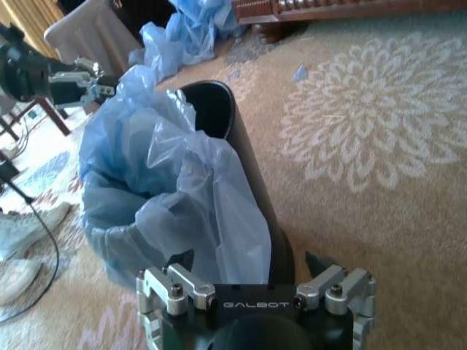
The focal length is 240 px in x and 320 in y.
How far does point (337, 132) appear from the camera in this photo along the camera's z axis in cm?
56.0

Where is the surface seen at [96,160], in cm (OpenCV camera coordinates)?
(-18.0, -1.7, 30.4)

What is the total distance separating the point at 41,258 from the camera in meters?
0.802

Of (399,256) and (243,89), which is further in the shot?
(243,89)

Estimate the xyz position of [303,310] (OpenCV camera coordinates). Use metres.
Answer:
(0.034, 0.050, 0.119)

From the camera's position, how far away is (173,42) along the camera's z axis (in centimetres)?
125.4

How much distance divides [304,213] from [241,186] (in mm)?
300

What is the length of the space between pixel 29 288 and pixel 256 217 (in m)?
0.861

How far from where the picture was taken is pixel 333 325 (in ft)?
0.360

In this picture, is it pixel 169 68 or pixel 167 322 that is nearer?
pixel 167 322

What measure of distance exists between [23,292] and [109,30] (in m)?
1.373

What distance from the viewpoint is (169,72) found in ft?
4.251

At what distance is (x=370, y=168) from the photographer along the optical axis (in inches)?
18.38

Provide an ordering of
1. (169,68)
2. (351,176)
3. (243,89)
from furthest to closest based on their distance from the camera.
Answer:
(169,68)
(243,89)
(351,176)

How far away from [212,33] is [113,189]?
105.0 centimetres

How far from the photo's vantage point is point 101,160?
0.998ft

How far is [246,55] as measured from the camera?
1.054 m

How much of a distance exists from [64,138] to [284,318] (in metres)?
1.925

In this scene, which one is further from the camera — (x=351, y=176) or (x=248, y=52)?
(x=248, y=52)

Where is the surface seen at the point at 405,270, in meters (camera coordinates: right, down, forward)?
(0.251, 0.102, 0.348)

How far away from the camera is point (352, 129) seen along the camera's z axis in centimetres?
54.6

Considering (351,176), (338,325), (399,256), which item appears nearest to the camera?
(338,325)

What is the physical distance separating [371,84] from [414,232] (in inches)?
13.46
